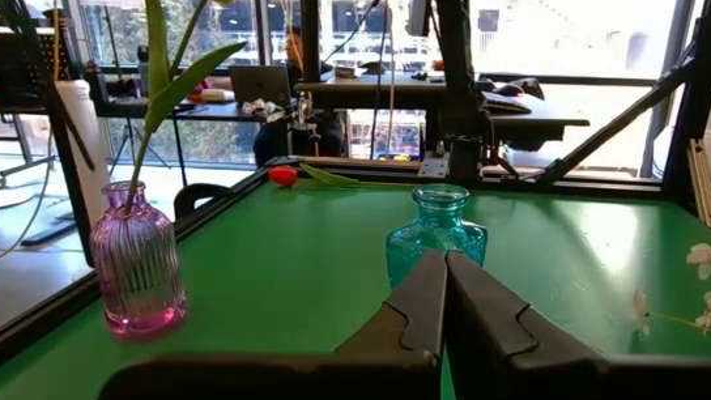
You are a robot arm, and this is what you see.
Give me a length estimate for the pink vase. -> roughly 13 centimetres
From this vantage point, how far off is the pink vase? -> roughly 34 centimetres
